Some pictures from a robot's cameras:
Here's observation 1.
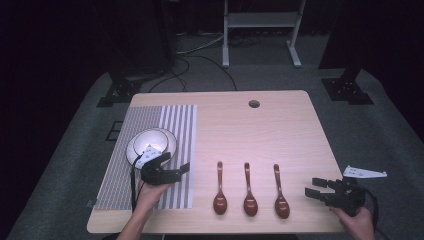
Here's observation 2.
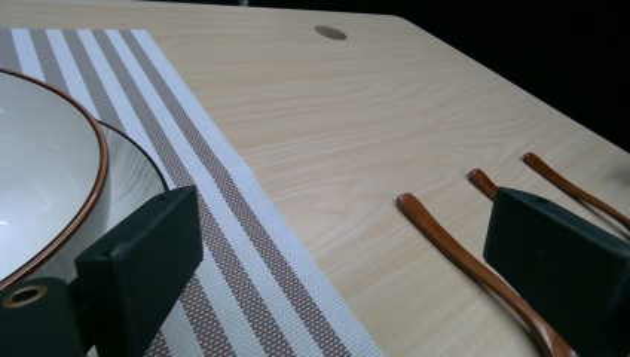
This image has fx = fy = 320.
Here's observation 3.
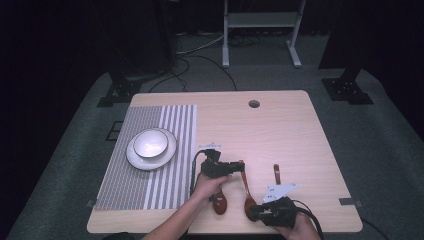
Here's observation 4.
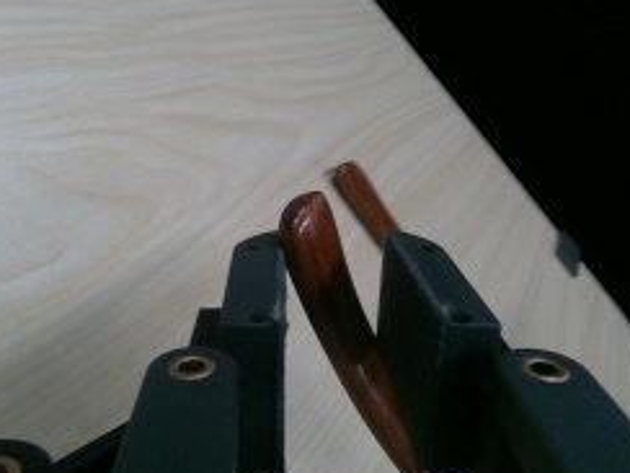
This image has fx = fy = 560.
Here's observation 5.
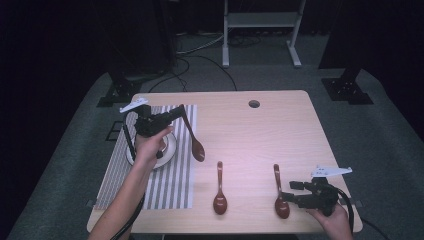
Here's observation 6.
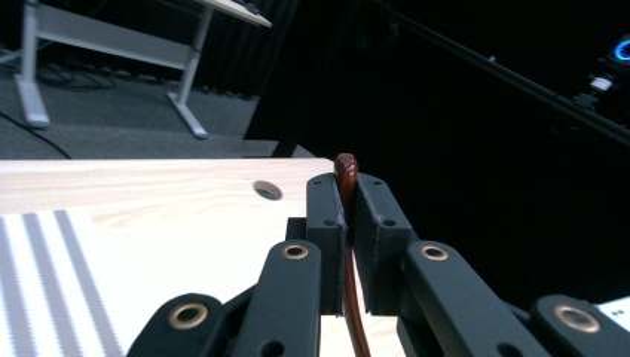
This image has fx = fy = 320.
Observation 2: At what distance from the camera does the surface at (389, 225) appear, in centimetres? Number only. 22.1
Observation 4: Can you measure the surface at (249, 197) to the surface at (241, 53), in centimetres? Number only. 8.2
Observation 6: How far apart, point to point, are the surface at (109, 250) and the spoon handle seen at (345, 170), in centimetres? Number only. 29.5
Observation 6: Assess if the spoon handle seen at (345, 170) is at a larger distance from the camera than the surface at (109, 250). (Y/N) N
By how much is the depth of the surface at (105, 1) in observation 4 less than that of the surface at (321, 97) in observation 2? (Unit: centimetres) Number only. 13.2
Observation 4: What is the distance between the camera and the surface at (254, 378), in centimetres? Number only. 7.4
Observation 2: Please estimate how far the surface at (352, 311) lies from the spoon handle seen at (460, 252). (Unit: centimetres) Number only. 8.8
